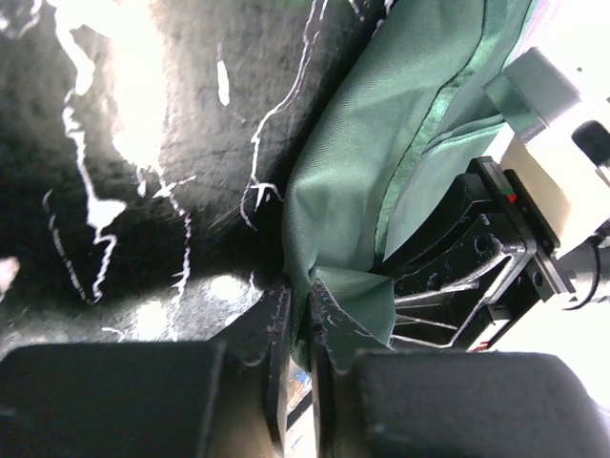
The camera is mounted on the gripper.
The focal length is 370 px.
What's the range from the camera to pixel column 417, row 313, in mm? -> Roughly 208 mm.
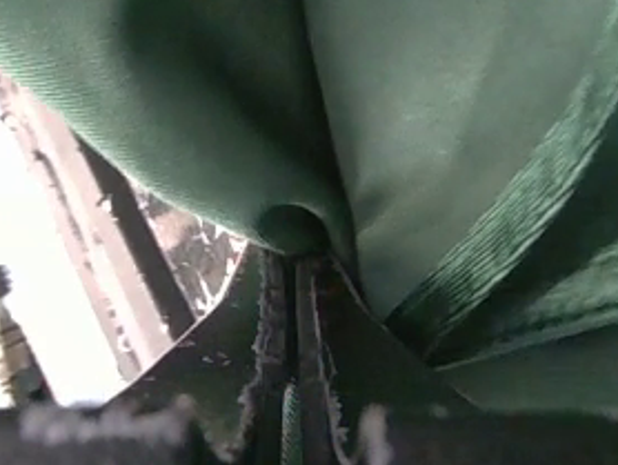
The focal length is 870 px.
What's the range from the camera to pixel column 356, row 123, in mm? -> Roughly 129 mm.
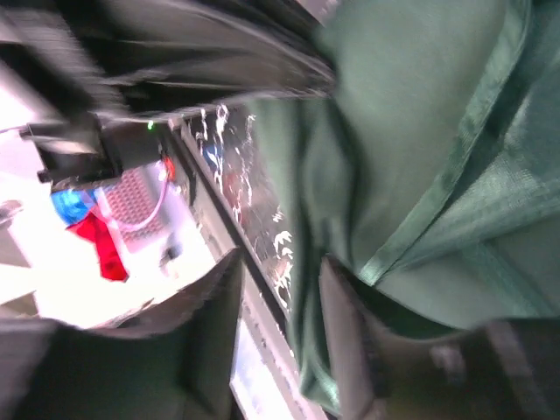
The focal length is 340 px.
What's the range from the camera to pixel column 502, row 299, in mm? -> Roughly 110 mm.
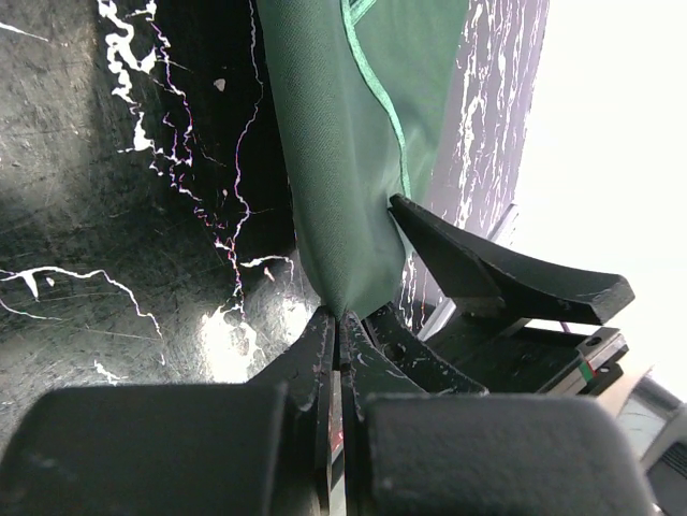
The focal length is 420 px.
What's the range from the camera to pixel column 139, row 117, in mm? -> Roughly 129 mm.
